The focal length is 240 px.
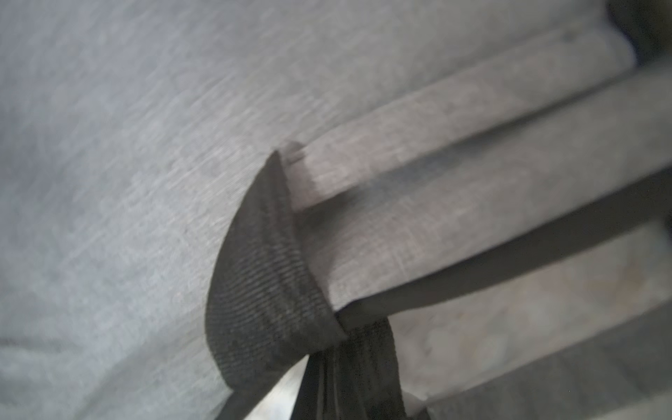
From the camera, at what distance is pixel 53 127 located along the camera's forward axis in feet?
0.30

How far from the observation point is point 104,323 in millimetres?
92

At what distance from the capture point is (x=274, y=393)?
0.339ft

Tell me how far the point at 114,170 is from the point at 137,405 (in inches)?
3.35

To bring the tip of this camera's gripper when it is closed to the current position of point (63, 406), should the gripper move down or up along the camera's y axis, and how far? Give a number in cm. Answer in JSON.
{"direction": "down", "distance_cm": 2.0}

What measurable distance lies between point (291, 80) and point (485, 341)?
0.413 ft

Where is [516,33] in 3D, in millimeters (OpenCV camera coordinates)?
(59, -53, 74)

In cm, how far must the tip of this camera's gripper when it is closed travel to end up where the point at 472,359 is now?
6.2

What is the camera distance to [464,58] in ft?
0.24

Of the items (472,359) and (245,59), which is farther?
(472,359)

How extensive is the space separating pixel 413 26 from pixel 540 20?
0.128 ft

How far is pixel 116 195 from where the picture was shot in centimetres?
8.9

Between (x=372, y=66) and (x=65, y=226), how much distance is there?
0.433 feet

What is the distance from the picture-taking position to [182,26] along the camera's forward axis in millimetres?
83

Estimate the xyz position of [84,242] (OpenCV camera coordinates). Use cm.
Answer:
(-9.6, 1.0, 9.2)

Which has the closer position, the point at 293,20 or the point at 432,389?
the point at 293,20

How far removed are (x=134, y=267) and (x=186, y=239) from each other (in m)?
0.02

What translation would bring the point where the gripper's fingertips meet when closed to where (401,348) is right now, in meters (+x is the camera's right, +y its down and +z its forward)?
(0.032, 0.006, 0.011)

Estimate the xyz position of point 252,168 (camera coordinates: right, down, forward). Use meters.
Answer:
(-0.027, -0.015, 0.081)

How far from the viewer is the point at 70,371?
0.306 feet

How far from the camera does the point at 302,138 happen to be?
0.261 feet

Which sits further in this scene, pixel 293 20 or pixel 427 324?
pixel 427 324

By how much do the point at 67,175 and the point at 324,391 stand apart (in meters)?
0.12

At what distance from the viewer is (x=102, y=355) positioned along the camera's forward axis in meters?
0.09

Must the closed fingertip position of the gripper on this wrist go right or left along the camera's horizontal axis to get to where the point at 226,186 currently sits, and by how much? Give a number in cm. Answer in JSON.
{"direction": "left", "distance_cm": 3.7}
